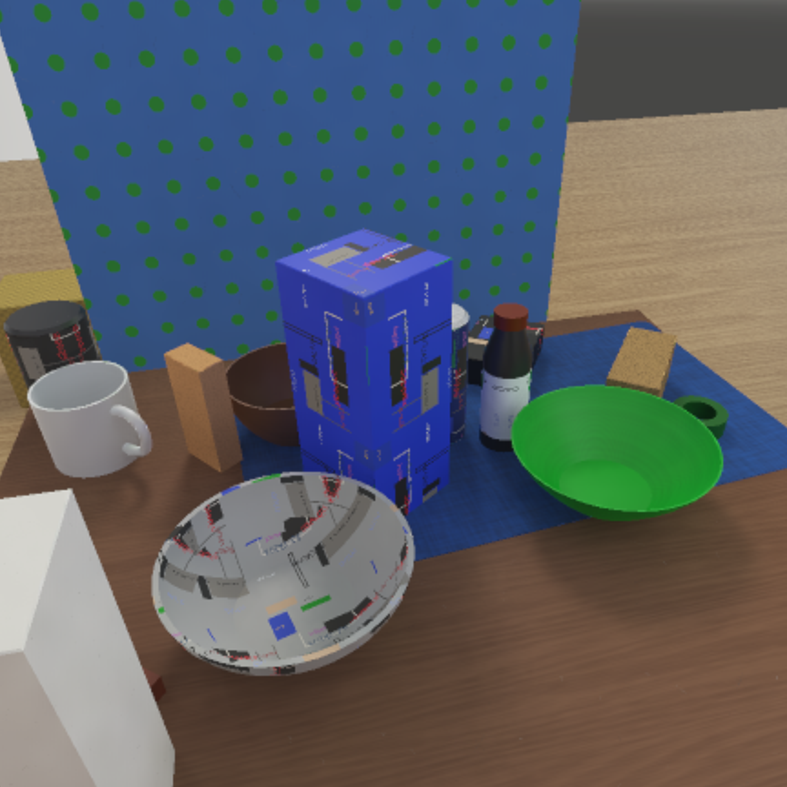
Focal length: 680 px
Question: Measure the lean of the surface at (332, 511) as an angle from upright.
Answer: approximately 37 deg

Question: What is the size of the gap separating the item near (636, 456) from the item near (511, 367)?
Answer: approximately 5 millimeters

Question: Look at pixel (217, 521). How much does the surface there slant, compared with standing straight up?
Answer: approximately 28 deg

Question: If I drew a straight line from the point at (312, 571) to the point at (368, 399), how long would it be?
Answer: approximately 146 millimeters

